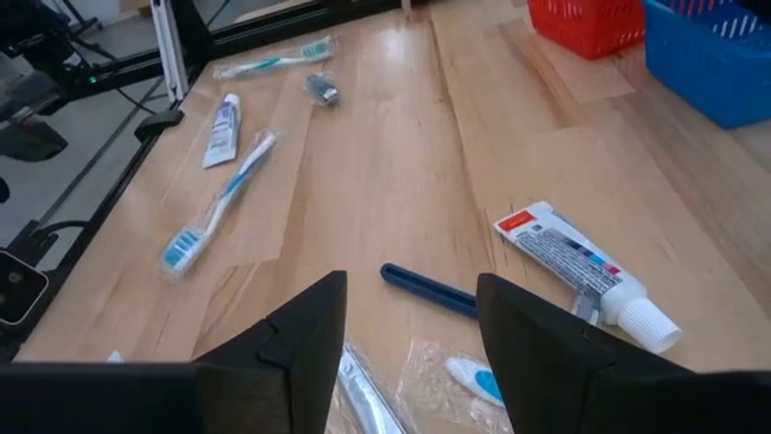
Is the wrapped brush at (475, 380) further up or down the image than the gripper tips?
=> down
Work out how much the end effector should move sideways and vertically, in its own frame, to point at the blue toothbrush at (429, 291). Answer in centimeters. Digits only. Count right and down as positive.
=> [+1.5, +5.6]
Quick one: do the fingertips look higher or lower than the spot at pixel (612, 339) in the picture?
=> higher
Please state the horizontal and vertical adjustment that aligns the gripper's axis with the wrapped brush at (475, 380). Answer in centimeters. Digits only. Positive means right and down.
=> [+3.2, +7.7]
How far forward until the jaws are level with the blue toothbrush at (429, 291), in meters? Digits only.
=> 0.093
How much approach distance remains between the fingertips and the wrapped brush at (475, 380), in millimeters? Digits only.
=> 48
